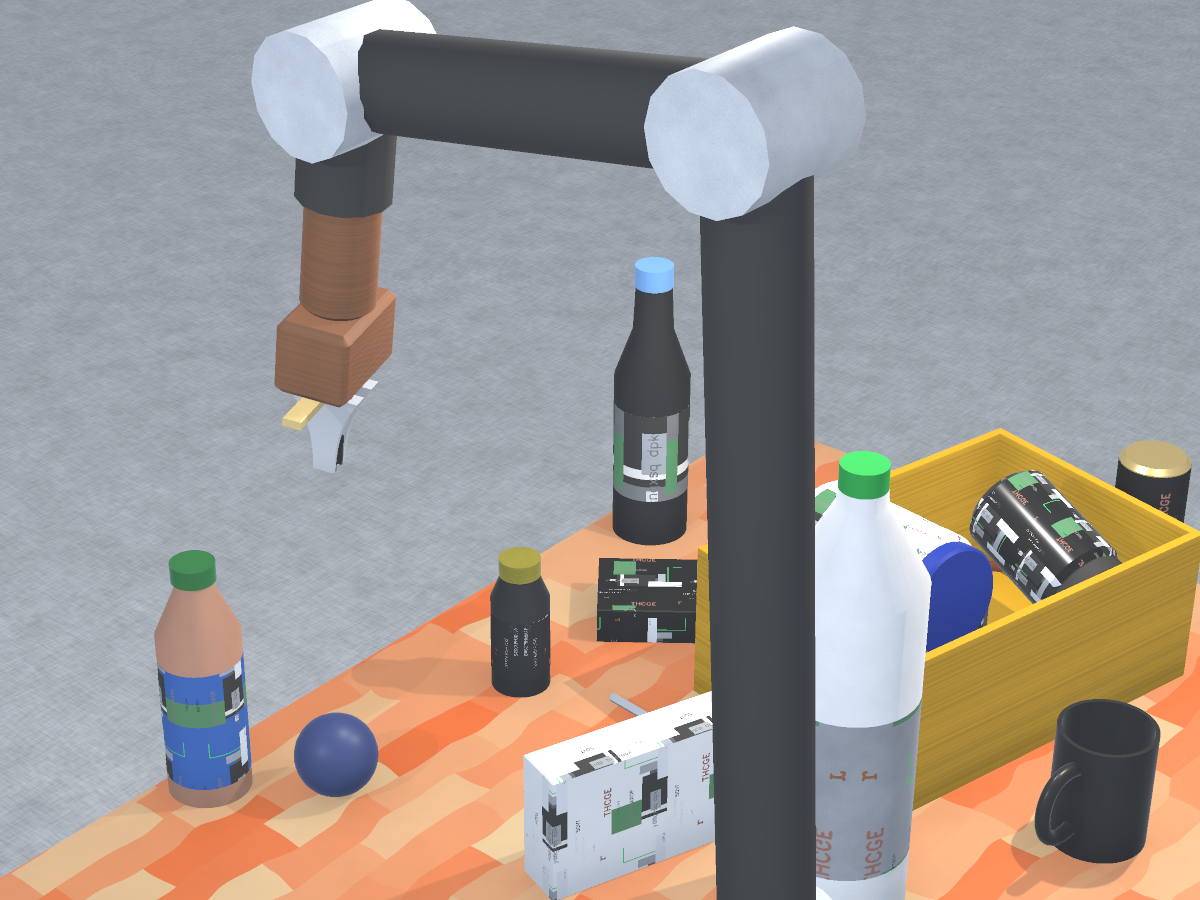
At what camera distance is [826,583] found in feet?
4.683

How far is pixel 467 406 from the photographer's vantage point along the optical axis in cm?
362.5

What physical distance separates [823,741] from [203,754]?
16.76 inches

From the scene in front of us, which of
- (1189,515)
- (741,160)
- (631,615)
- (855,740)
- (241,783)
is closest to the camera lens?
(741,160)

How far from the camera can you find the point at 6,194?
4330mm

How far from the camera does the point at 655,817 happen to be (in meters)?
1.572

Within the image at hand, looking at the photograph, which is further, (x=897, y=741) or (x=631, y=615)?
(x=631, y=615)

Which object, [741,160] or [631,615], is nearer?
[741,160]

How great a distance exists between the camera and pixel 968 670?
162.0cm

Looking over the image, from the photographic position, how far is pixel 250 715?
2.917m

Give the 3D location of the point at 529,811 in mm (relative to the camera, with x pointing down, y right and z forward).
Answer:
(230, -45, 1552)

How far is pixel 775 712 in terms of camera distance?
1.254m

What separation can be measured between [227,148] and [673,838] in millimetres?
3141

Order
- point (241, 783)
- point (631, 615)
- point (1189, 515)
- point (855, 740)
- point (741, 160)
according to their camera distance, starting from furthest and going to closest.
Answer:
point (1189, 515) → point (631, 615) → point (241, 783) → point (855, 740) → point (741, 160)

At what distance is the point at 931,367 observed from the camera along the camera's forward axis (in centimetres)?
375.1

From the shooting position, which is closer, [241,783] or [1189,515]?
[241,783]

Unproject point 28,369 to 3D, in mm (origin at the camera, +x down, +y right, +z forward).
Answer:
(-123, -871, 3723)

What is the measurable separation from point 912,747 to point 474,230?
280.0 cm

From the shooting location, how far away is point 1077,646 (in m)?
1.689

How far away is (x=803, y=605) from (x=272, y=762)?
57.5 cm

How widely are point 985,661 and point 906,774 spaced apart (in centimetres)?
16.0

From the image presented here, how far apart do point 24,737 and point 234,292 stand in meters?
1.253

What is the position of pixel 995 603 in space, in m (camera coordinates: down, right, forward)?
(0.117, 0.303, 1.869)
